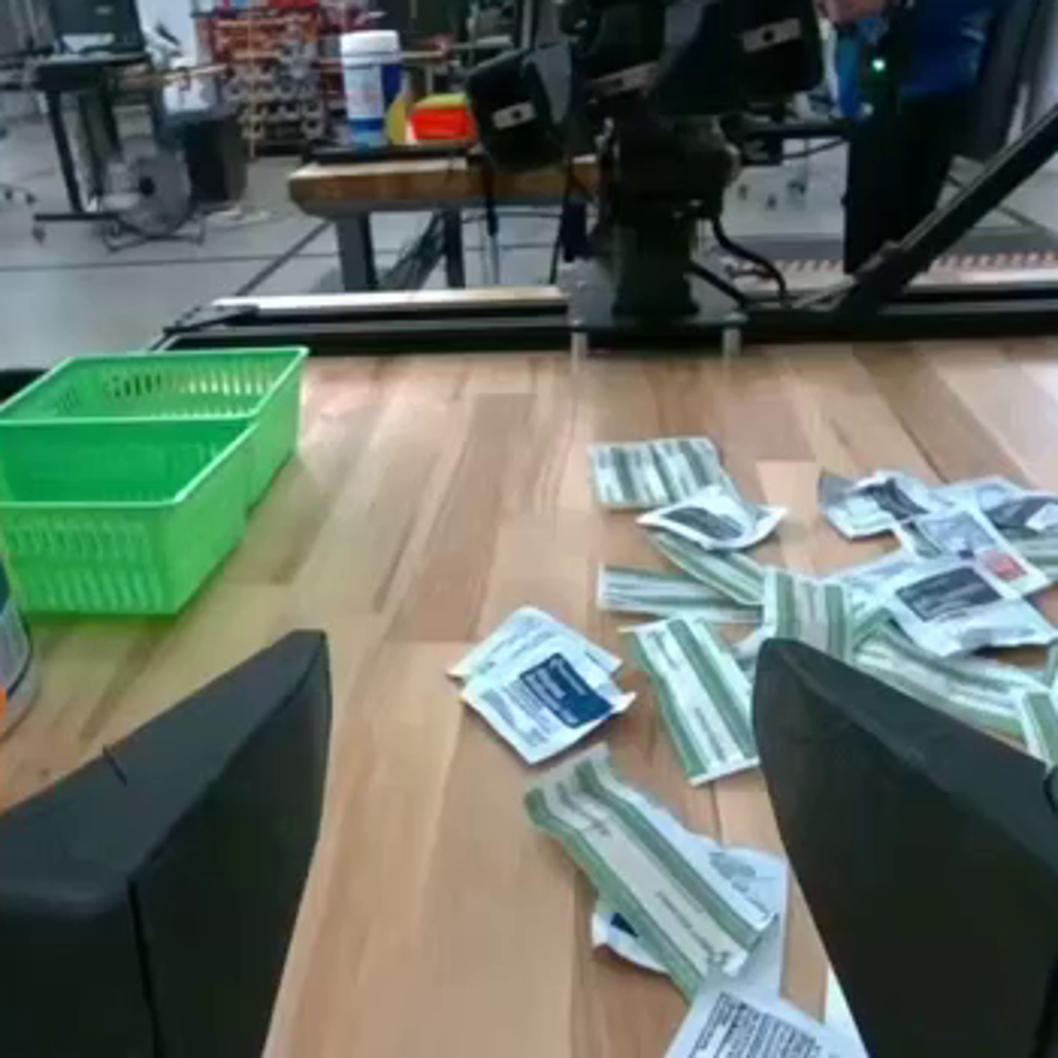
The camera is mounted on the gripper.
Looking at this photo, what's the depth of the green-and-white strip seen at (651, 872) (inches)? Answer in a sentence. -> The green-and-white strip seen at (651, 872) sits 11.4 inches from the camera.
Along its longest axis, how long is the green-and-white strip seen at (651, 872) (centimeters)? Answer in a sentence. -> Based on the photo, the length of the green-and-white strip seen at (651, 872) is estimated at 8.5 centimeters.
